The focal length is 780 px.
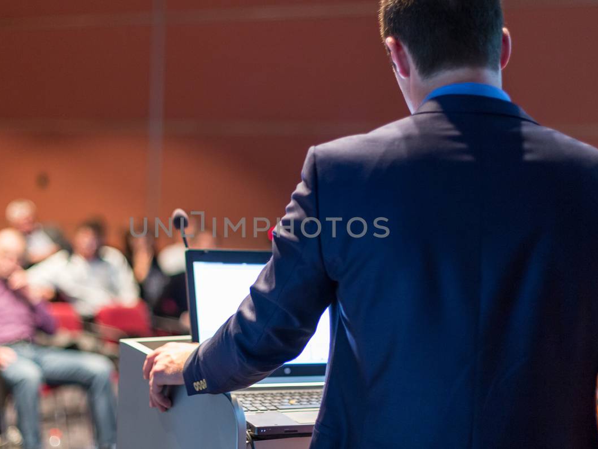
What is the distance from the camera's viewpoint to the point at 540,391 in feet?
3.38

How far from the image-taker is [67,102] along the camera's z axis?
775 cm

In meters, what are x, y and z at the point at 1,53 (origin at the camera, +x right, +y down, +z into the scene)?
(-3.13, -1.80, 8.05)

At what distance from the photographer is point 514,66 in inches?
230

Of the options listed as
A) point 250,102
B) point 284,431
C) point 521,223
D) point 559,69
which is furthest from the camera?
point 250,102

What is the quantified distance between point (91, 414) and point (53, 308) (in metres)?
0.90

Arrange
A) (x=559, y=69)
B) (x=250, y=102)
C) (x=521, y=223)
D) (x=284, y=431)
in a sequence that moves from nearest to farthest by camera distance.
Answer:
(x=521, y=223) → (x=284, y=431) → (x=559, y=69) → (x=250, y=102)

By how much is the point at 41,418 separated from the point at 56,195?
10.7ft

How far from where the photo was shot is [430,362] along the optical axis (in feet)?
3.35

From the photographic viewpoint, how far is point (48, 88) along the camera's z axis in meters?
7.83

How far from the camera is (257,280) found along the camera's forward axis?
1.13 m

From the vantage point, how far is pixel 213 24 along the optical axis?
23.1 feet

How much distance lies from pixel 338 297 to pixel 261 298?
0.36 feet

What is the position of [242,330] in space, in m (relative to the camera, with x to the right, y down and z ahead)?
(-0.08, 0.16, 1.14)

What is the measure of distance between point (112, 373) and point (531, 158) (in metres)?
4.04

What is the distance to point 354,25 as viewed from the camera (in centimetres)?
647

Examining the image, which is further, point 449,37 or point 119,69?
point 119,69

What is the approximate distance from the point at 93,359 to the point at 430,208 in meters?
3.78

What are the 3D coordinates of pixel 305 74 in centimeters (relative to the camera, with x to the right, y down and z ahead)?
(5, -129, 668)

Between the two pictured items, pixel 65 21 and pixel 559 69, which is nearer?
pixel 559 69

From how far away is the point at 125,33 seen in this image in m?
7.44

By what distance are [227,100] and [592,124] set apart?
3072 mm
